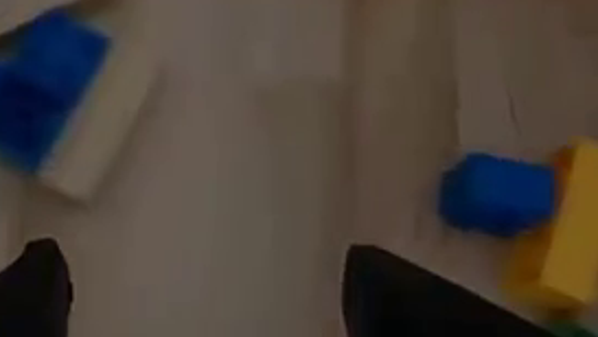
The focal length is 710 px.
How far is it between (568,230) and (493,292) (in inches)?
1.56

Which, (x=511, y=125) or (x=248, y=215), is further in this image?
(x=511, y=125)

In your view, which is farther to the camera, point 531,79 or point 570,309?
point 531,79

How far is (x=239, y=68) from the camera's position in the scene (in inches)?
12.47

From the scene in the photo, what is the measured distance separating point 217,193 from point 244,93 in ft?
0.157

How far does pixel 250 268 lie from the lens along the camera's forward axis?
0.956 feet

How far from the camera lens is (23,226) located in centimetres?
27.4

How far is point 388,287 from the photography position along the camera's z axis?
0.095 meters

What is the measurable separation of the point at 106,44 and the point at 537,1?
206 millimetres

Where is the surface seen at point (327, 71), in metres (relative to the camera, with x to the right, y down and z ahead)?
(0.011, -0.044, 0.326)

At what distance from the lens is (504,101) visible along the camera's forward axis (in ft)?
1.118

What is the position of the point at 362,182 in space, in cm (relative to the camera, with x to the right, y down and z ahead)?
(2.5, 0.6, 31.4)

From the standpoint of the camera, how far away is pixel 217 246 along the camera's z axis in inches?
11.46

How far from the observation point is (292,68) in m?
0.323

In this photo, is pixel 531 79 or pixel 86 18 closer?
pixel 86 18

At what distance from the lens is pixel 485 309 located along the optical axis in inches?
3.50

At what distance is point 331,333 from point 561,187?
0.106 m

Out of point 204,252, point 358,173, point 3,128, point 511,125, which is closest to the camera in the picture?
point 3,128

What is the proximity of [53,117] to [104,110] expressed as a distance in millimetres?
22

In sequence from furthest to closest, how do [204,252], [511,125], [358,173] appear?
[511,125]
[358,173]
[204,252]

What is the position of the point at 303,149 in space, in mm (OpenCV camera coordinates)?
(1, -8, 312)

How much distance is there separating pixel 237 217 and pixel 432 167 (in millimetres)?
88

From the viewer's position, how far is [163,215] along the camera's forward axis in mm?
289
